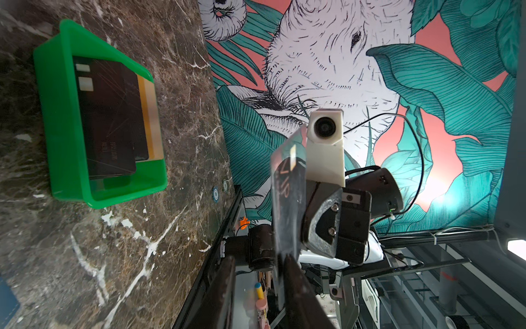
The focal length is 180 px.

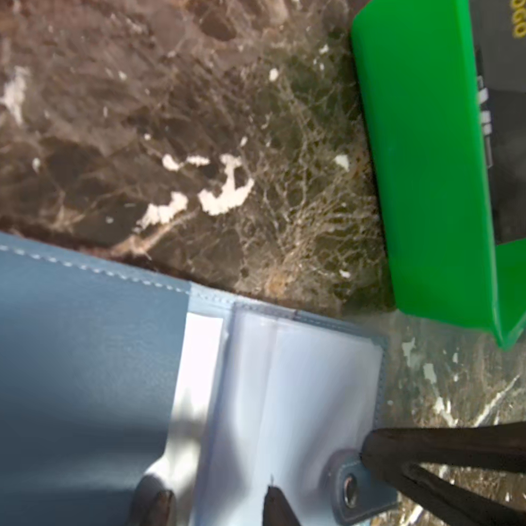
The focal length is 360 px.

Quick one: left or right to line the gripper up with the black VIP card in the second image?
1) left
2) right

2

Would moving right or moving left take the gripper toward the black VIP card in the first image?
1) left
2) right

1

